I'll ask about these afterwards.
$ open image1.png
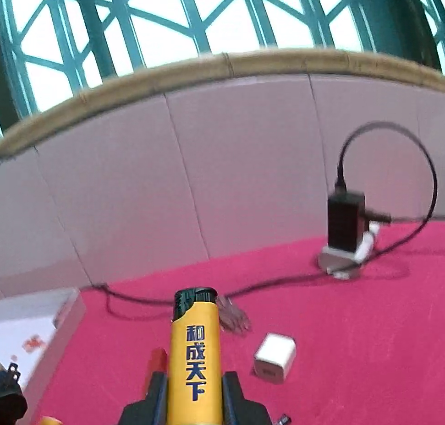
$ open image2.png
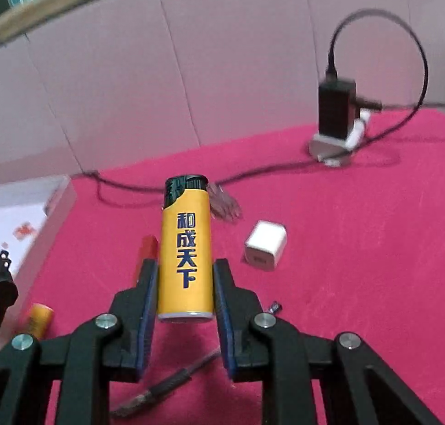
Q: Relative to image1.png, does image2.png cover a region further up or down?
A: down
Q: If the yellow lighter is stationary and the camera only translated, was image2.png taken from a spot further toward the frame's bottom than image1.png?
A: yes
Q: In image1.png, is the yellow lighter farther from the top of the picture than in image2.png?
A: yes
